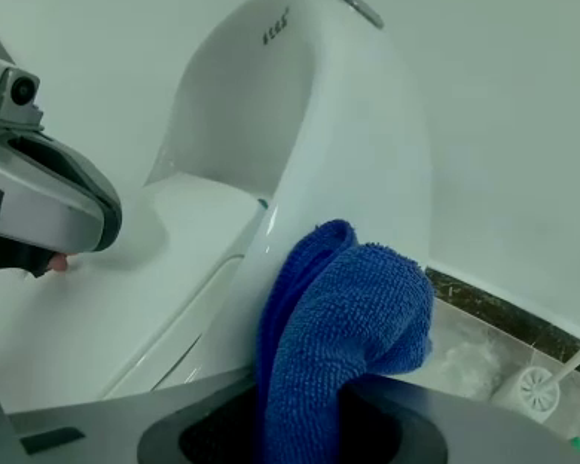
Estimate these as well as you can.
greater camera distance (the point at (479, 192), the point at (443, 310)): the point at (443, 310)
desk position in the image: no desk visible
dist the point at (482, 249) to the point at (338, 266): 0.485 m
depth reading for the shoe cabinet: shoe cabinet not found
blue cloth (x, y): (333, 329)
